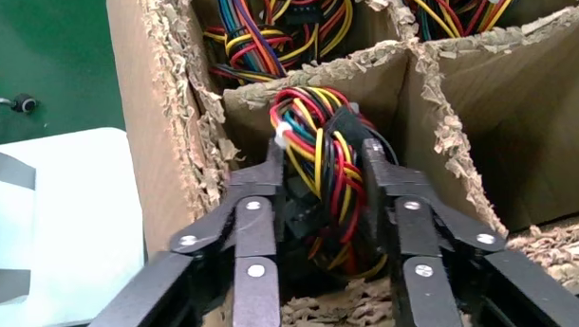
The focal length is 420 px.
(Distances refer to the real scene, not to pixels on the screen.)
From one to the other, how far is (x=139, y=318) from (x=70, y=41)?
5.115 ft

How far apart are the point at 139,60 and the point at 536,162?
0.23 meters

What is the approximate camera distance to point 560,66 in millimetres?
203

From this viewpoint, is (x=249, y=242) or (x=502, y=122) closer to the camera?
(x=249, y=242)

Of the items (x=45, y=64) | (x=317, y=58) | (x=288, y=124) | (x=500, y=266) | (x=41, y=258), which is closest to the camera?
(x=500, y=266)

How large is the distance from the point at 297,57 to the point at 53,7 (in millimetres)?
1553

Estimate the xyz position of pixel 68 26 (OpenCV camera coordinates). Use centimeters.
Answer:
(-75.5, -47.2, 140.6)

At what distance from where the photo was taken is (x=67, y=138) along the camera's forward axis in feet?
3.44

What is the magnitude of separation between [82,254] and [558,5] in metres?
1.02

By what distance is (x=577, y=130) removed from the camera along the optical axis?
20.9 cm

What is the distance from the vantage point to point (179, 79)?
16.2 cm

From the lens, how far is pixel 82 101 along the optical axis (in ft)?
4.36

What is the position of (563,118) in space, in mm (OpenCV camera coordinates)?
(146, -24, 216)

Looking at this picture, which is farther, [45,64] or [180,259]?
[45,64]

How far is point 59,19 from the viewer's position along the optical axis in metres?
1.42

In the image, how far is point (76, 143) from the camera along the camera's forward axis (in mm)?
1043

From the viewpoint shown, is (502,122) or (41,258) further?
(41,258)

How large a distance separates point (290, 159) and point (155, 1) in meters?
0.09

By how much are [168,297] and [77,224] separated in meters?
1.03

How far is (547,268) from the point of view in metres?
0.13

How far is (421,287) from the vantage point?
0.08 m

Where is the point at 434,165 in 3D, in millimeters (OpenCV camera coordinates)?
(62, 1, 177)

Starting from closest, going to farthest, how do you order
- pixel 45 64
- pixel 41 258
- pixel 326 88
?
pixel 326 88
pixel 41 258
pixel 45 64
